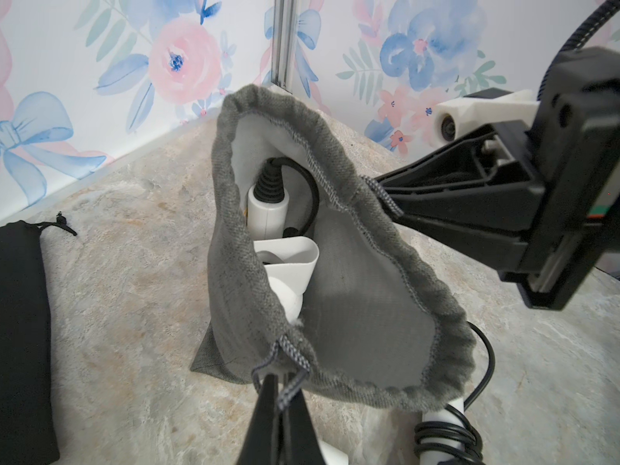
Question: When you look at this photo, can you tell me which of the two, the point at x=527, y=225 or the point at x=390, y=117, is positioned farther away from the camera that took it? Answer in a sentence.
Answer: Of the point at x=527, y=225 and the point at x=390, y=117, the camera is farther from the point at x=390, y=117.

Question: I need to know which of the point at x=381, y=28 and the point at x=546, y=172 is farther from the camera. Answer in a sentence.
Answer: Given the point at x=381, y=28 and the point at x=546, y=172, the farther one from the lens is the point at x=381, y=28.

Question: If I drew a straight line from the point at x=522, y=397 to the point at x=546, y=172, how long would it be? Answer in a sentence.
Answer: The distance separating the point at x=522, y=397 and the point at x=546, y=172 is roughly 11.8 inches.

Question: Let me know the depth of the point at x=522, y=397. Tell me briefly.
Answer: The point at x=522, y=397 sits 12.2 inches from the camera.

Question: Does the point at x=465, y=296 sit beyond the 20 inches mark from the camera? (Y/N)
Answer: N

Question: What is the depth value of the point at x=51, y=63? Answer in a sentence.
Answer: Measured from the camera, the point at x=51, y=63 is 11.0 inches away.

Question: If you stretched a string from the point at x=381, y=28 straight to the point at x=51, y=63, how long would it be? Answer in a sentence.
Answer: Measured in 3D, the distance from the point at x=381, y=28 to the point at x=51, y=63 is 19.2 inches.

